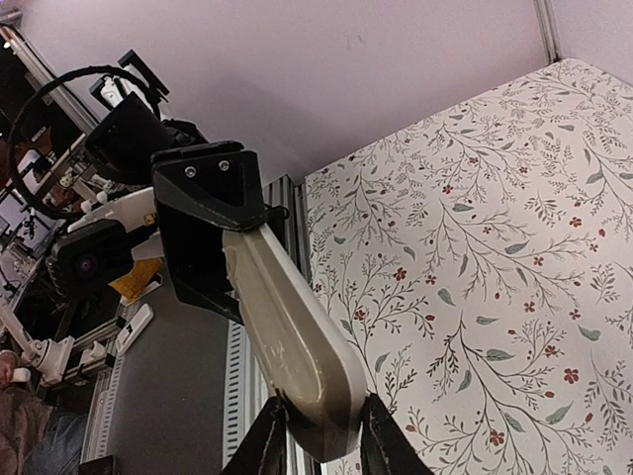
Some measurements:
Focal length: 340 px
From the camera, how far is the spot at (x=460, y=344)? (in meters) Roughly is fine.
Depth: 0.34 m.
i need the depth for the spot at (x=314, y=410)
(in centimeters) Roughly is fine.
I'd estimate 8 cm.
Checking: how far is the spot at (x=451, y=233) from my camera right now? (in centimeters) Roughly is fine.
Roughly 44 cm from the viewpoint.
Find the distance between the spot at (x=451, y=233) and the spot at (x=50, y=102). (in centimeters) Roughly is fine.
It's about 96 cm.
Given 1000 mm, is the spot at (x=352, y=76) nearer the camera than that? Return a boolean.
True
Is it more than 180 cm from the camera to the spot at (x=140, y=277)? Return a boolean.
False
